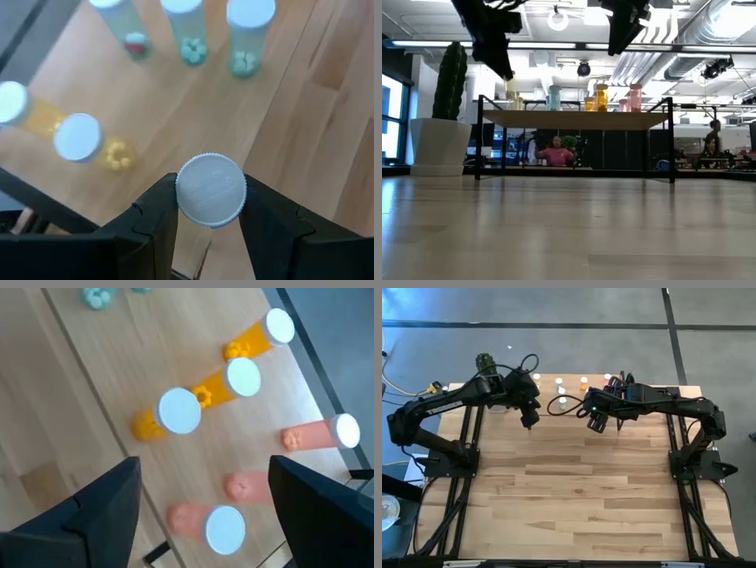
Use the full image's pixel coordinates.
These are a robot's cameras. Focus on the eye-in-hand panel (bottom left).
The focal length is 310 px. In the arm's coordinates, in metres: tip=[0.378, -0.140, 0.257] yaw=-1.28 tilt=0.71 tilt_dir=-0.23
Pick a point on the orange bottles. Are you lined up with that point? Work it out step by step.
Orange bottles: pixel (178, 411)
Going straight down, the gripper lands at: (97, 483)
Offset right in the picture ≈ 0.012 m
Offset up in the picture ≈ 0.036 m
Picture right, in the arm's axes = (cos(yaw), sin(yaw)) = (cos(-1.28), sin(-1.28)) = (0.287, -0.958)
Picture up, in the arm's axes = (-sin(yaw), cos(yaw)) = (0.958, 0.287)
Move = offset right * picture right + offset up * picture up = 0.012 * (0.287, -0.958) + 0.036 * (0.958, 0.287) = (0.038, -0.001) m
Goal = tip + move = (0.378, -0.140) + (0.038, -0.001) = (0.416, -0.141) m
Distance to move = sqrt(0.038^2 + (-0.001)^2) = 0.038 m
Lined up (within 0.02 m)? 0.038 >= 0.02, so no
